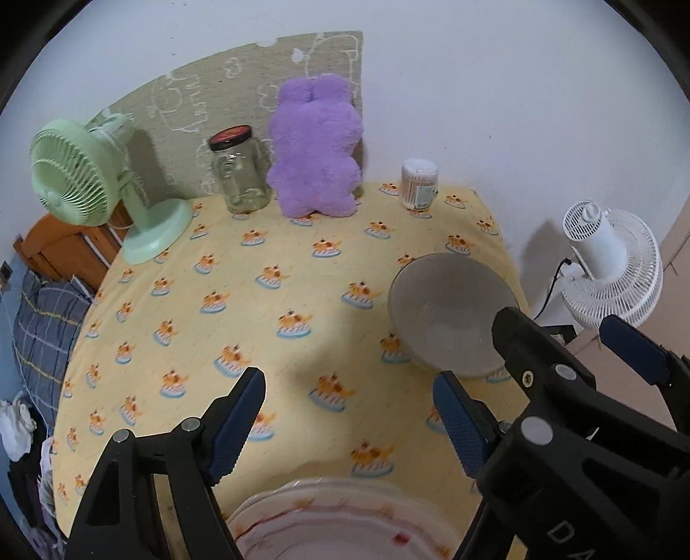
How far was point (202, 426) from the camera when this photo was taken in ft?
0.234

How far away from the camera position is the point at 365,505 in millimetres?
150

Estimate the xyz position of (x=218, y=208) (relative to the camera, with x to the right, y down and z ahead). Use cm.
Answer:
(-23.9, -17.1, 42.7)

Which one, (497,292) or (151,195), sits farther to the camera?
(151,195)

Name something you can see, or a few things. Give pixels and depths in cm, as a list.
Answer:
- red-patterned white plate (345,521): 14.1 cm

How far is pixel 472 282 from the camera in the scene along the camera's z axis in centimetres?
24.4

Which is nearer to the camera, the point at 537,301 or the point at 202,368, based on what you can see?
the point at 202,368

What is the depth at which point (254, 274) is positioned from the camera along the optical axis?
1.092 ft

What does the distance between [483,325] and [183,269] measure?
40.5cm

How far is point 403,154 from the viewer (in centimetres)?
40.6

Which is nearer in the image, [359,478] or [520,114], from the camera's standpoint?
[359,478]

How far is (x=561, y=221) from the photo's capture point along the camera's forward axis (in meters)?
0.479

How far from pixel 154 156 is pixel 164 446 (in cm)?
56.5

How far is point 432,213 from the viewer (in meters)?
0.393

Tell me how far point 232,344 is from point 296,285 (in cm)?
10.5

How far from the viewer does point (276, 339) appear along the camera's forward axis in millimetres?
280

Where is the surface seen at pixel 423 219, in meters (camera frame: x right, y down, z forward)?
(0.115, -0.124, 0.381)

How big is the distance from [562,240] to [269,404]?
2.493 feet
